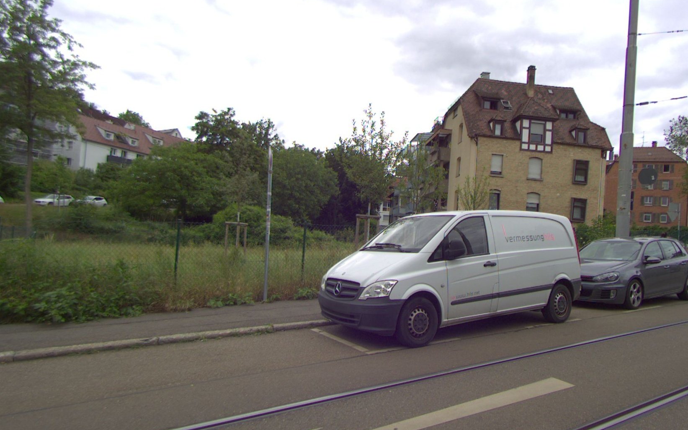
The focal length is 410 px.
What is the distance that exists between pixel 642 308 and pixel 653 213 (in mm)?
86603

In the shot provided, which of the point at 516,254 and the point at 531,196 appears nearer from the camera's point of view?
the point at 516,254

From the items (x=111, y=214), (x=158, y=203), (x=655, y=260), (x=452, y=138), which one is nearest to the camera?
(x=655, y=260)

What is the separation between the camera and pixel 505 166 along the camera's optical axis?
3528cm

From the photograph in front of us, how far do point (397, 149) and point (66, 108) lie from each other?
86.7 feet

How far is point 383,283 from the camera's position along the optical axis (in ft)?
17.4

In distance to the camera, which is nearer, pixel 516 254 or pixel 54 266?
pixel 516 254

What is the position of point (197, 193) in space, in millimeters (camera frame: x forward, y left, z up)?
(41015, 14441, 1997)

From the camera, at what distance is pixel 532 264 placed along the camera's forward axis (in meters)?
6.68

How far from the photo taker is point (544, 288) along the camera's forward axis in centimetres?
681

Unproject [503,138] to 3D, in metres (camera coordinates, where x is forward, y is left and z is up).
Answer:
(35.35, -13.73, 6.30)

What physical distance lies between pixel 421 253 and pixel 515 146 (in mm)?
33299

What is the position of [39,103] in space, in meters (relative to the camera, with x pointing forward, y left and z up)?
(26.89, 19.48, 6.83)

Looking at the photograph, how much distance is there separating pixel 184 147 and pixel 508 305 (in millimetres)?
42319

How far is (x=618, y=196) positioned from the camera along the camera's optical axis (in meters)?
14.5

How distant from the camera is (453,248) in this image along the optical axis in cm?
576

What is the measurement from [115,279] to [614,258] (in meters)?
9.84

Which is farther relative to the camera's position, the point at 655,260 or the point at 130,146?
the point at 130,146

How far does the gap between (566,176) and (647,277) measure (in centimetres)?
2996

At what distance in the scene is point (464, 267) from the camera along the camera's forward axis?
19.4 ft

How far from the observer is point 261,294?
8.22 m

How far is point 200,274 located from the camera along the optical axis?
7.84m

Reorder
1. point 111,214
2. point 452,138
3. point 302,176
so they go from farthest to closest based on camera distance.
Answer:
point 302,176, point 452,138, point 111,214
